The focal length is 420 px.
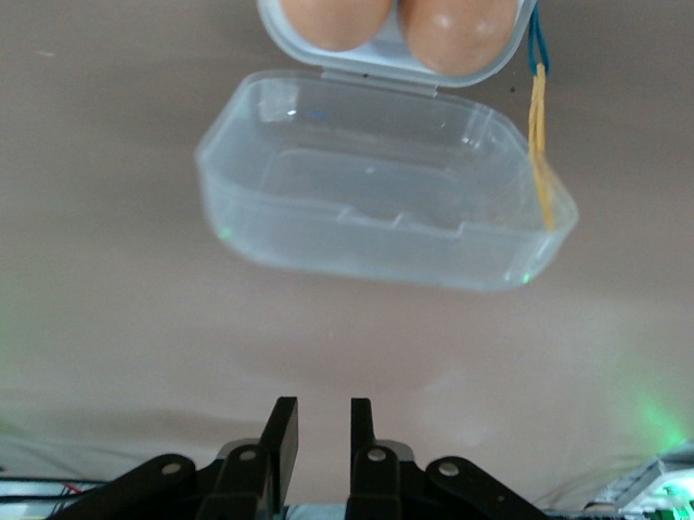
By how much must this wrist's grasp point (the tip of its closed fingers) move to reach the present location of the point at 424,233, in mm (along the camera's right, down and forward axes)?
(48, -78, 52)

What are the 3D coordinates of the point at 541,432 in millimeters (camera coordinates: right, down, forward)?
(225, 198, 491)

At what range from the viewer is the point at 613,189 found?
248 mm

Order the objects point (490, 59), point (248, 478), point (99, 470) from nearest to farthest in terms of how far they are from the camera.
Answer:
point (248, 478)
point (490, 59)
point (99, 470)

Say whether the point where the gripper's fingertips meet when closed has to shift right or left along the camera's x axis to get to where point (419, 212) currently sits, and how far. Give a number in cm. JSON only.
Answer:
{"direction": "right", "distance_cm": 4.8}

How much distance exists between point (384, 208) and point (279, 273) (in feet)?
0.34

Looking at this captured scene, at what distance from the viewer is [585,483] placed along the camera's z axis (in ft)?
2.03

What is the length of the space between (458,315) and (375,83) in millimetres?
200

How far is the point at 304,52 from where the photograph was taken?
0.534ft

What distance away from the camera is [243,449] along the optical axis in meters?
0.12

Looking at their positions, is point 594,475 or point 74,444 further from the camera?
point 594,475

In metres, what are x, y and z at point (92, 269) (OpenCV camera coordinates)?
(-0.185, 0.003, 0.299)

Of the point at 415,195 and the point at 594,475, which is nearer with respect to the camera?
the point at 415,195

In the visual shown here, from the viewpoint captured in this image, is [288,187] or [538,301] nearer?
[288,187]

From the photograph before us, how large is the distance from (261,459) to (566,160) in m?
0.22

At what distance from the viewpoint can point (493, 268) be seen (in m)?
0.22

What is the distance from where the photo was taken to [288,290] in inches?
12.38

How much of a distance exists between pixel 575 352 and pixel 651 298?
0.263 feet

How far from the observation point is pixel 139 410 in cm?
45.5

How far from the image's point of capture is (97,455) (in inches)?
21.53

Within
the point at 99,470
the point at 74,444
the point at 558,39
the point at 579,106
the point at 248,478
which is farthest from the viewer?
the point at 99,470

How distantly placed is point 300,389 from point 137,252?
0.692 ft

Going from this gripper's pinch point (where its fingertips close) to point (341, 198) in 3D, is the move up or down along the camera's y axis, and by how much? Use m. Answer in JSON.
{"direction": "up", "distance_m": 0.099}

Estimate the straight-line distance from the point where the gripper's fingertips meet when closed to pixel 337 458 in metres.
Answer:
0.43

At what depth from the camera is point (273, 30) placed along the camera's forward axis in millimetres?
160

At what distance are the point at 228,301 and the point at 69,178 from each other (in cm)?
13.3

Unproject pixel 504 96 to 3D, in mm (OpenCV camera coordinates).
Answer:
(77, -84, 210)
